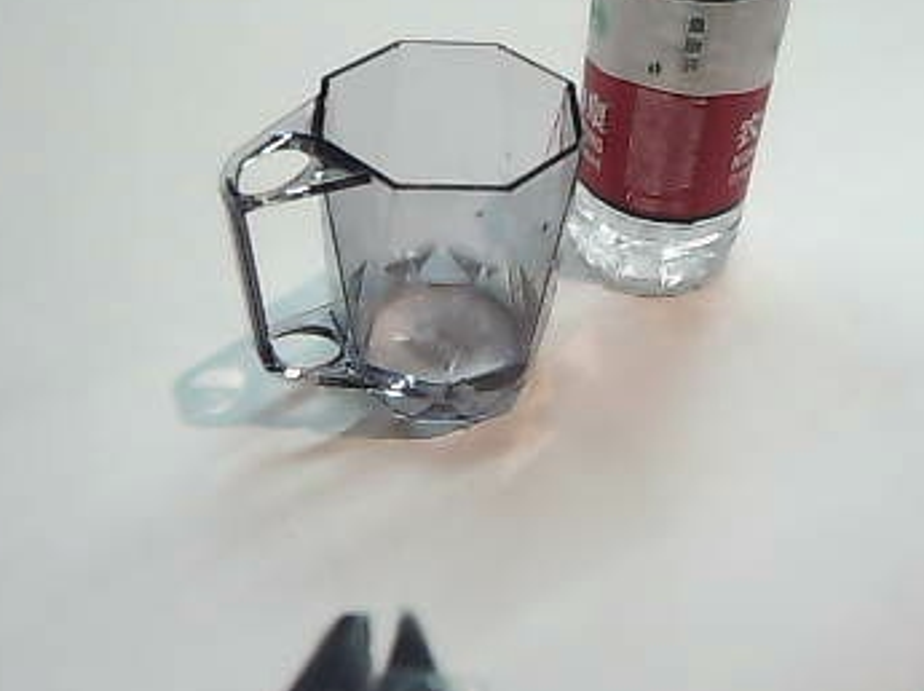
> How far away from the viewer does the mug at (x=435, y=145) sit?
about 384 millimeters
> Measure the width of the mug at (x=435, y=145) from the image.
about 99 millimeters
